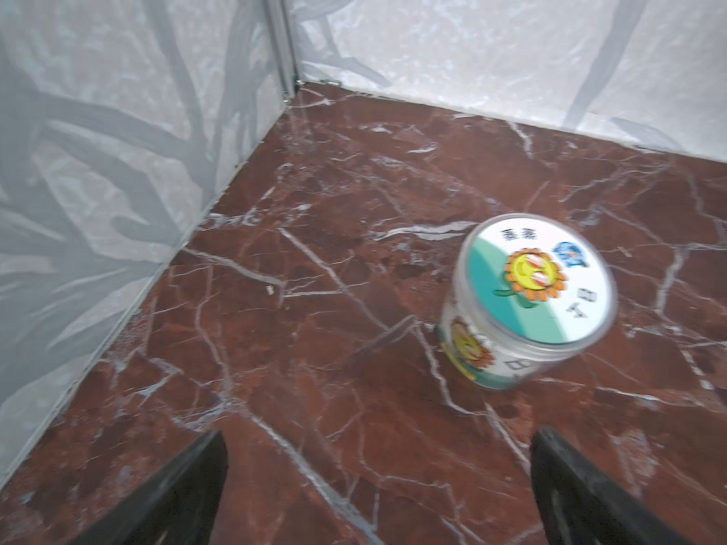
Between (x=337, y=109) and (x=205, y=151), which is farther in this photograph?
(x=337, y=109)

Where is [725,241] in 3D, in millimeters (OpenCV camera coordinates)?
(344, -27, 273)

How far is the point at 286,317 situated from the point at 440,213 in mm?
172

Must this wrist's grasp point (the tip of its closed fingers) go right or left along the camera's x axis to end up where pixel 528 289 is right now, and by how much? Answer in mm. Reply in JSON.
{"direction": "right", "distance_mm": 84}

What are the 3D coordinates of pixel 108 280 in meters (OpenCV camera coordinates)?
(-0.230, 0.007, 0.288)

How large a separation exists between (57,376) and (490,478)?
34.1 cm

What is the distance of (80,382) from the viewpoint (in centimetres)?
23.4

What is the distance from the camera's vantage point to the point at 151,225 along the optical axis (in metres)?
0.31

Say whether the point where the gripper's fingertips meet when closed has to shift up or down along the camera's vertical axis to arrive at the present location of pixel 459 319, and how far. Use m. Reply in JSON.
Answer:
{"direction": "up", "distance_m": 0.023}

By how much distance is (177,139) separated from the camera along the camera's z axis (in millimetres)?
322

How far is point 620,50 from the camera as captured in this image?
0.31 m

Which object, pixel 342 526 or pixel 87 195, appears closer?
pixel 342 526

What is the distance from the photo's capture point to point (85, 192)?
0.26 meters

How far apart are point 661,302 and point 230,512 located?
14.01 inches

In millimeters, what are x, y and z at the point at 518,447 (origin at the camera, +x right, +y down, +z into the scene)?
(104, 109, 200)

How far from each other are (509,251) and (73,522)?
0.986 ft

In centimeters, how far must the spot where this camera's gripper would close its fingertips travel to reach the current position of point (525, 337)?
9.6

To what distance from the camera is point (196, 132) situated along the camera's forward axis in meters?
0.34

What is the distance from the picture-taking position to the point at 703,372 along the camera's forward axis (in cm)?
21.7

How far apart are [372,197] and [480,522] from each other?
10.17 inches

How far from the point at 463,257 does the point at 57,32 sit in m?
0.31

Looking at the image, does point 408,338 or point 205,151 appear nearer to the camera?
point 408,338

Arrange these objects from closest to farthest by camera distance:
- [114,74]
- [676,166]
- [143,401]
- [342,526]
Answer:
[342,526]
[143,401]
[114,74]
[676,166]

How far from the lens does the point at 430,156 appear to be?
0.34m

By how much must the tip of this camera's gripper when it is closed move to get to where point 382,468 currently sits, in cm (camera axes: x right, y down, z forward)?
(0.8, 6.9, 10.3)

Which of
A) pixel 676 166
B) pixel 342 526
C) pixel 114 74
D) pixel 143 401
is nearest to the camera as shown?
pixel 342 526

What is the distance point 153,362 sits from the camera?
239 mm
